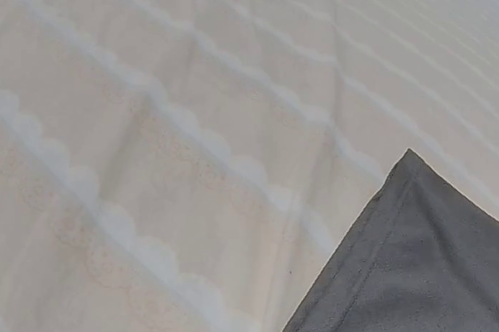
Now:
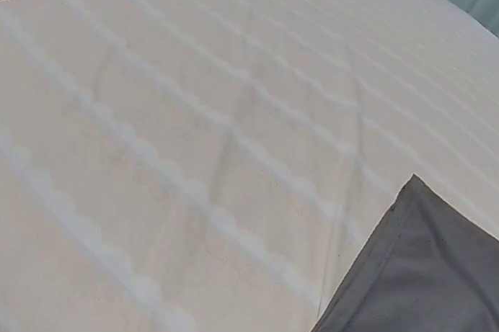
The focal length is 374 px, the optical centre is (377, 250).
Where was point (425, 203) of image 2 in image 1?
[423, 188]
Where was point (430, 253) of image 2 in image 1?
[431, 261]
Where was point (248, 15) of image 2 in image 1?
out of view
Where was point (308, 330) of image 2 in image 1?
out of view
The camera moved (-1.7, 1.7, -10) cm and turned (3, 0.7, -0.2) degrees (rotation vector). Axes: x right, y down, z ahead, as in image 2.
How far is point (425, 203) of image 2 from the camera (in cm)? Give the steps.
Match in image 1: (423, 188)
Lens distortion: small
Without the rotation = (423, 188) rotated by (-3, -0.7, 0.2) degrees = (418, 208)
Parallax in x = 418 − 425 = -7 px, too small to triangulate
Depth ≈ 35.8 cm
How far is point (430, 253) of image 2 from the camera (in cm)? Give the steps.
Match in image 1: (431, 261)
Lens distortion: small
Without the rotation = (431, 261) rotated by (-3, -0.7, 0.2) degrees = (426, 281)
Parallax in y = 281 − 253 = 28 px
Pixels from centre = 281 − 250 = 31 px
Depth = (focal length × move down − pixels from centre × move ahead) ÷ parallax = (374 × 1.7 − 31 × (-10)) ÷ 28 = (635.8 − (-310)) ÷ 28 = 945.8 ÷ 28 = 33.8 cm
